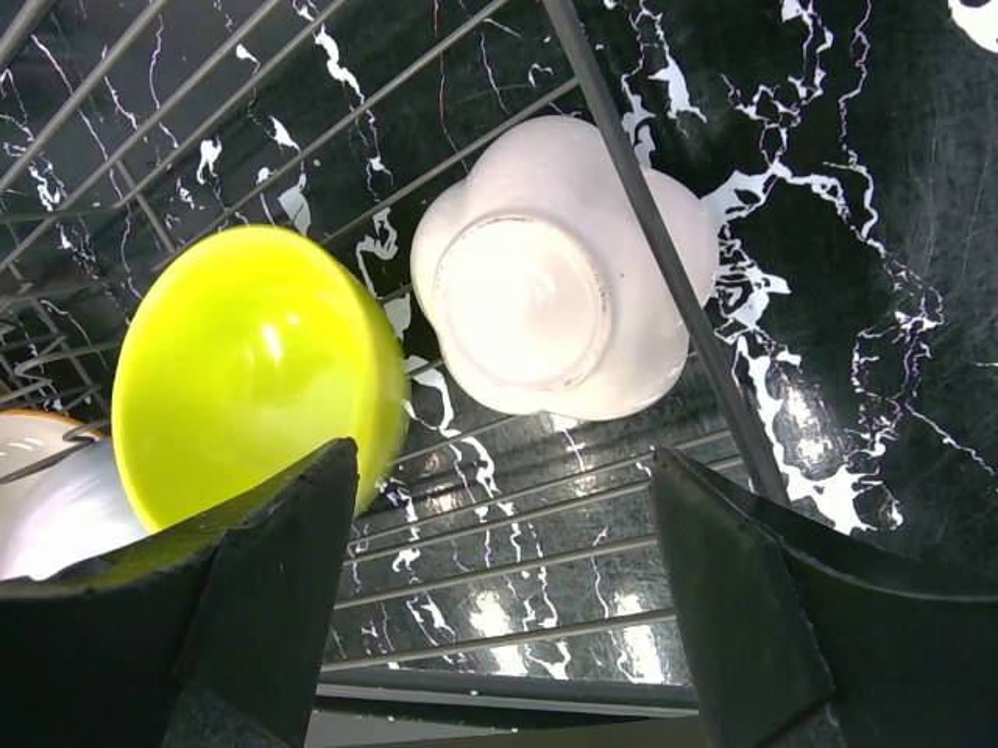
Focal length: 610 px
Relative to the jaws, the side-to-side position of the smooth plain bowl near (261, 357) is 3.8 in left.
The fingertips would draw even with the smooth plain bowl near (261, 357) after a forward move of 3.4 in.
